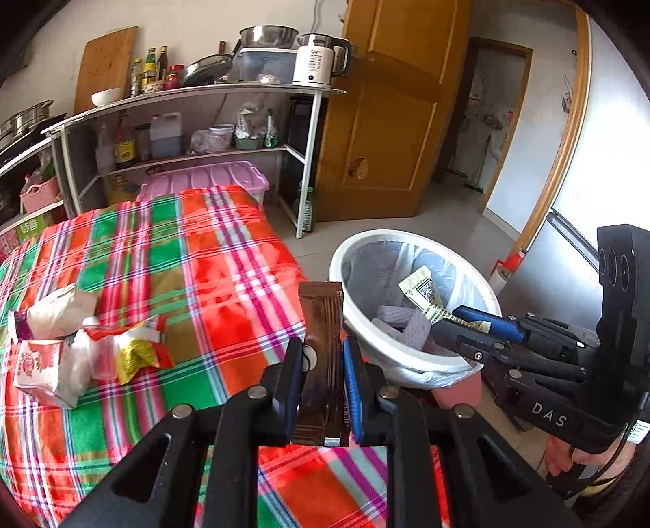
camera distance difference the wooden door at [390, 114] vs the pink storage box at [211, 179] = 14.4 centimetres
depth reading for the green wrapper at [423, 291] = 16.5 centimetres
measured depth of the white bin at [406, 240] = 38.4 centimetres
